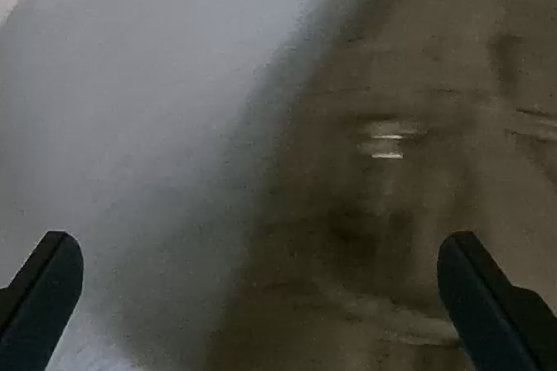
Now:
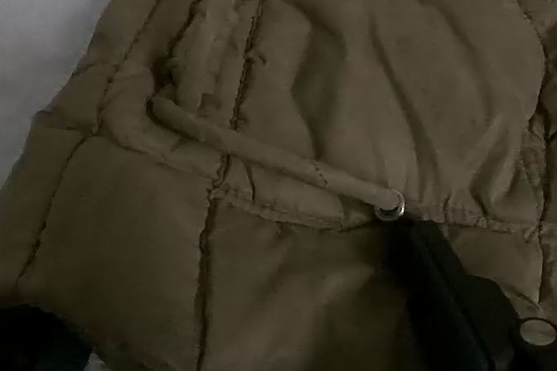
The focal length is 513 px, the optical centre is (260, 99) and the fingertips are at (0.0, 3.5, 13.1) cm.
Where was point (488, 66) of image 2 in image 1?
out of view
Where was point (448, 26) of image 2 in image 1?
[545, 189]
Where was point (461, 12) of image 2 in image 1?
[553, 169]
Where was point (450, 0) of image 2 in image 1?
[546, 158]
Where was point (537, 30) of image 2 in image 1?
out of view
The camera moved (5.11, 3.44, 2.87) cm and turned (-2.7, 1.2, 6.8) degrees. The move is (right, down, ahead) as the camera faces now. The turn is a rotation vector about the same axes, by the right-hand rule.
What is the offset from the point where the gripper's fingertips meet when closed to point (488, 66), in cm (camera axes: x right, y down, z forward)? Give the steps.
In image 1: out of view, so can't triangulate
Estimated depth ≈ 13.6 cm
Right of the camera ≈ 6.5 cm
Down from the camera ≈ -0.9 cm
From the fingertips = (right, down, depth) - fingertips = (6.5, -0.9, 13.6) - (0.0, 3.5, 13.1) = (6.5, -4.4, 0.5) cm
Between the fingers? no
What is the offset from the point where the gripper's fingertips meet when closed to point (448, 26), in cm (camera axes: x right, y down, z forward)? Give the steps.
In image 1: (545, 189)
Lens distortion: too large to triangulate
Estimated depth ≈ 14.3 cm
Right of the camera ≈ 5.5 cm
Down from the camera ≈ -2.1 cm
From the fingertips = (right, down, depth) - fingertips = (5.5, -2.1, 14.3) - (0.0, 3.5, 13.1) = (5.5, -5.6, 1.2) cm
Between the fingers? no
